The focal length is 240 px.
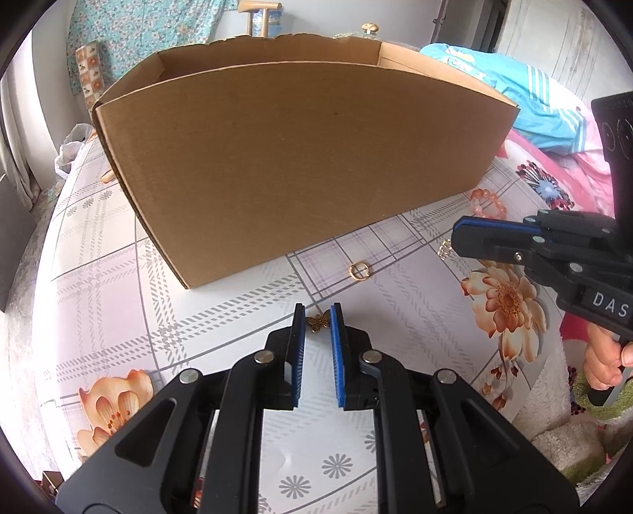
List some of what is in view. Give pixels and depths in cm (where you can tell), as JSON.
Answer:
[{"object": "gold ring", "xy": [359, 272]}, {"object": "checked floral tablecloth", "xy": [119, 285], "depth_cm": 12.3}, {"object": "open cardboard box", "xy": [297, 158], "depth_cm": 9.5}, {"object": "tiny gold trinket", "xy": [445, 249], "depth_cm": 17.5}, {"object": "plastic bag", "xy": [71, 146]}, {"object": "small gold butterfly charm", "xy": [319, 322], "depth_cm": 13.2}]

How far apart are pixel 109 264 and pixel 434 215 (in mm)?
269

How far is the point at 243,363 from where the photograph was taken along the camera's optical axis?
74 mm

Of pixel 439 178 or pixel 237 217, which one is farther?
pixel 439 178

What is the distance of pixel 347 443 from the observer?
0.306 ft

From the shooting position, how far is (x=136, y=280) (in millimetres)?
129

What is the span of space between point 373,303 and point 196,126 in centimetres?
12.9

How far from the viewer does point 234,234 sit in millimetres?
115

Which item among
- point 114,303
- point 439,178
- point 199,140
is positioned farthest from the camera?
point 439,178

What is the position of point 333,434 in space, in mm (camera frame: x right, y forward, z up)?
(8, 96, -91)

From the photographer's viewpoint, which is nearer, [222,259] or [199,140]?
[199,140]

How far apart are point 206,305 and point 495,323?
198mm

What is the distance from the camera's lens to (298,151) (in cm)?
9.2

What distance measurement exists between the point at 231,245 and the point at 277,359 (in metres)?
0.065

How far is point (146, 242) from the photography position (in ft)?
0.480

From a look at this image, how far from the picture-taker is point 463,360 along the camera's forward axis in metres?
0.123

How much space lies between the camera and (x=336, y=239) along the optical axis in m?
0.167

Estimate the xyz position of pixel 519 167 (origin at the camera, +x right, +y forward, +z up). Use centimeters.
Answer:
(32.0, 26.9, 13.4)
